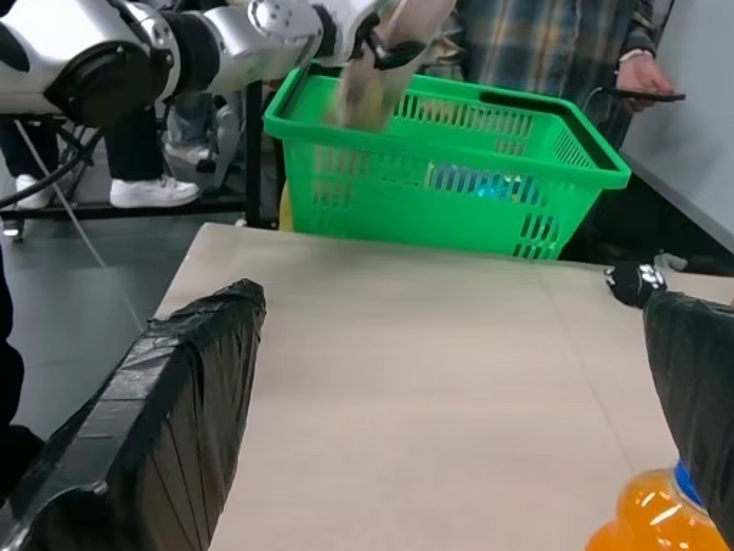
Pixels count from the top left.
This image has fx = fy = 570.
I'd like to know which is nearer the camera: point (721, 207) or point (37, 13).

Point (37, 13).

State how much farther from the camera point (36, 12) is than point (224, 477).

Approximately 24.1 cm.

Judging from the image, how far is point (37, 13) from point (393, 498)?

Approximately 35.8 cm.

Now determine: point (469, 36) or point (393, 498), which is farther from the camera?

Point (469, 36).

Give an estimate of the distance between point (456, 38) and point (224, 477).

Approximately 95.6 cm.

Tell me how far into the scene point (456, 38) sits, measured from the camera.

Approximately 92.2 cm.

